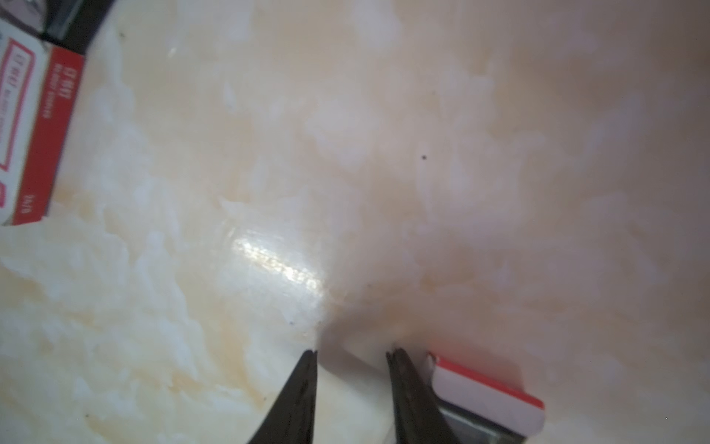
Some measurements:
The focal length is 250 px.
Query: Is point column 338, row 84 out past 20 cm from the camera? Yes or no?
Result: no
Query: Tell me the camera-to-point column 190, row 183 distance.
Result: 9.4 cm
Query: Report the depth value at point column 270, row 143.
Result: 8.7 cm
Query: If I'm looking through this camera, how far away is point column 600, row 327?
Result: 8.4 cm
